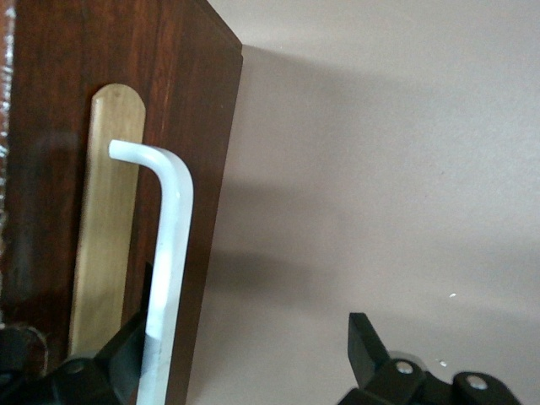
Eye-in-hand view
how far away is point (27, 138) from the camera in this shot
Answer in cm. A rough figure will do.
about 10 cm
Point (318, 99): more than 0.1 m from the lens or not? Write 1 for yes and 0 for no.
1
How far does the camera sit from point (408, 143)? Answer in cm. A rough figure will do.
about 24 cm
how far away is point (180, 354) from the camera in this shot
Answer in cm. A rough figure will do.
about 26 cm
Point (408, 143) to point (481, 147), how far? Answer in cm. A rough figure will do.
about 5 cm
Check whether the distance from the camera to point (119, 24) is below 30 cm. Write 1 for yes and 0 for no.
1
